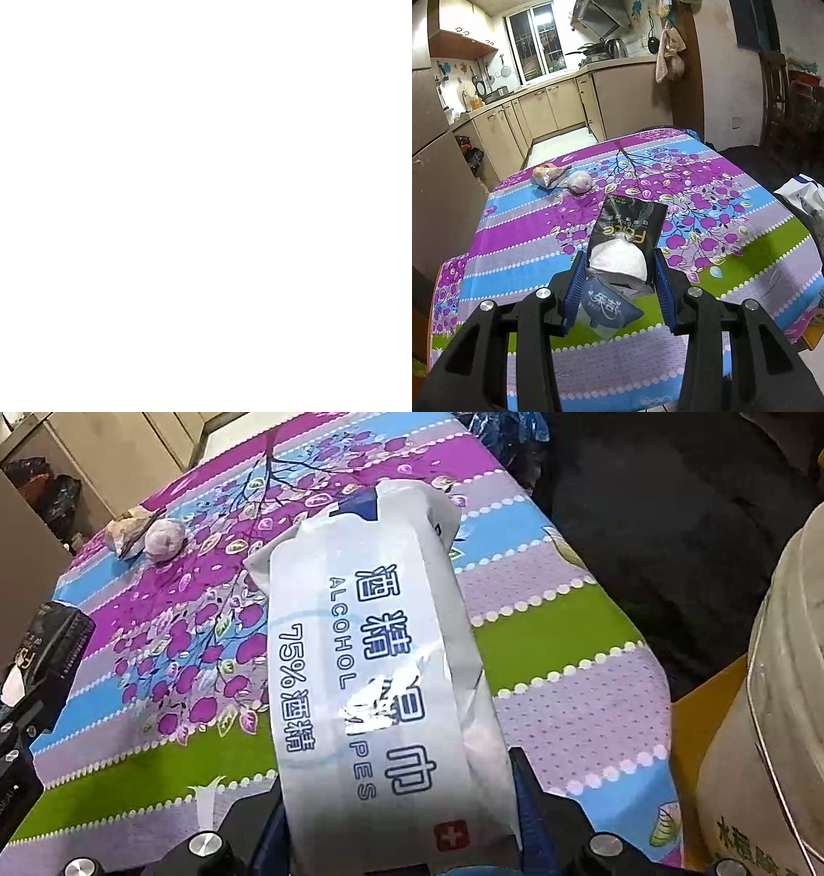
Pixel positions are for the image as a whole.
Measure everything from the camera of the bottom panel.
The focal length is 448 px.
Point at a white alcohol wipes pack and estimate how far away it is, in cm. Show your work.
Pixel: (377, 671)
Edges: (269, 706), (484, 672)
Size in the image = √((484 − 269)² + (706 − 672)²) = 218 px
Real size ≈ 4.9 cm
Depth = focal length × real size ÷ size in the image = 448 × 4.9 ÷ 218 = 10.1 cm
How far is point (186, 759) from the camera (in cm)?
25.4
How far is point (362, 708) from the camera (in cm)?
9.7
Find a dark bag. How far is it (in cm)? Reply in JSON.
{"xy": [668, 510], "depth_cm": 69.0}
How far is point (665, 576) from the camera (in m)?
0.661
